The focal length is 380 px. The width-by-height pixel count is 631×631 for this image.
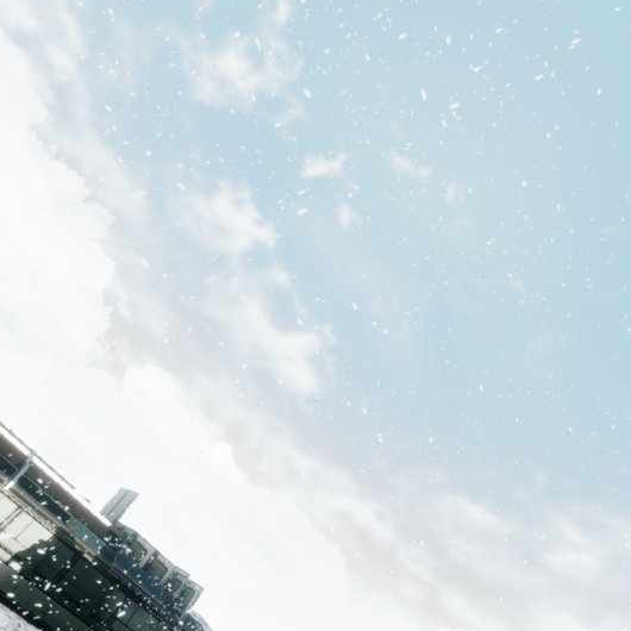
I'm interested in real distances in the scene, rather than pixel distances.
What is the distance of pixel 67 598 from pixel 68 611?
58 cm

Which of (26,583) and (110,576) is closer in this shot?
(26,583)

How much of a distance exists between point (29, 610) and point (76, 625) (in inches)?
92.7

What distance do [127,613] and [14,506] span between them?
8.01 m

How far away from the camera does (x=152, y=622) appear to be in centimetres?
2024

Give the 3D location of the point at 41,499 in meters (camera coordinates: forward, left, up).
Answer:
(23.38, 16.88, -11.26)

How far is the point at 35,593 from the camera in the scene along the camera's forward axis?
1729 cm

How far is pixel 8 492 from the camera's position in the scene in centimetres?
1757

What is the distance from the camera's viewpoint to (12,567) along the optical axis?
55.6 ft

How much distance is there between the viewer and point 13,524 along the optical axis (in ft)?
56.6

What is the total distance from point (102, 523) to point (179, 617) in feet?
22.6

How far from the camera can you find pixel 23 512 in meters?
17.5

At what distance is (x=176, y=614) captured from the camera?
859 inches

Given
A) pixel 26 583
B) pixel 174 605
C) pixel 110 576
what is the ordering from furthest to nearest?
pixel 174 605 > pixel 110 576 > pixel 26 583

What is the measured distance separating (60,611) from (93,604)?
4.62 feet

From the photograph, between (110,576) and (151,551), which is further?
(151,551)

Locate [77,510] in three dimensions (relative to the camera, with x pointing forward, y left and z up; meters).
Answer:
(20.98, 13.10, -10.68)

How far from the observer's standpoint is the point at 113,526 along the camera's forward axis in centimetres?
2253

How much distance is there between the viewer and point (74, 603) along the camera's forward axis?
1817 centimetres

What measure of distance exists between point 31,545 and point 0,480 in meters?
3.32

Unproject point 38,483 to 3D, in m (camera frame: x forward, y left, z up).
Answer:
(19.78, 14.41, -8.73)

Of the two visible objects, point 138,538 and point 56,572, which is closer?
point 56,572

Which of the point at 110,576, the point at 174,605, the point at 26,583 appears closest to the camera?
the point at 26,583
